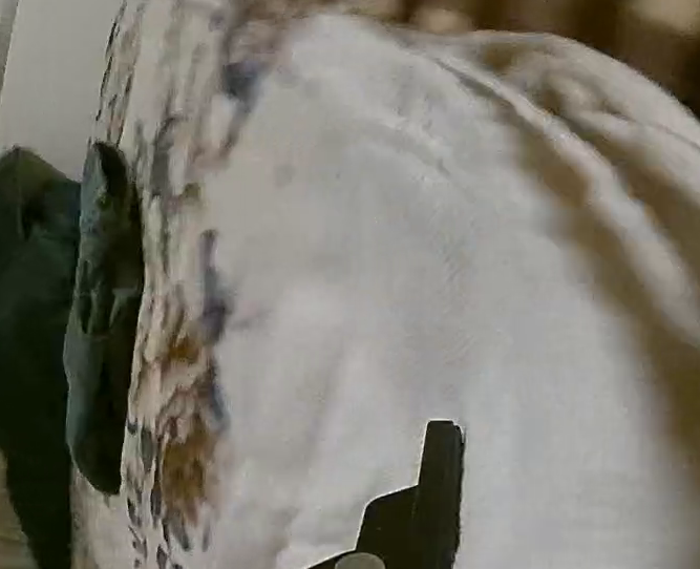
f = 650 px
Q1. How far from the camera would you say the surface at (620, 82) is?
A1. 0.124 m

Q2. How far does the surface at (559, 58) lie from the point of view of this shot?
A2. 0.137 m

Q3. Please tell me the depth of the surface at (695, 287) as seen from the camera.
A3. 0.090 m

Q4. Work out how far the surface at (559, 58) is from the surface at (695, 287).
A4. 0.071 m

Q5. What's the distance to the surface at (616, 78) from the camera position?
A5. 0.125 m

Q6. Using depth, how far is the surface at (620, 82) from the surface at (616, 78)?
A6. 0.002 m

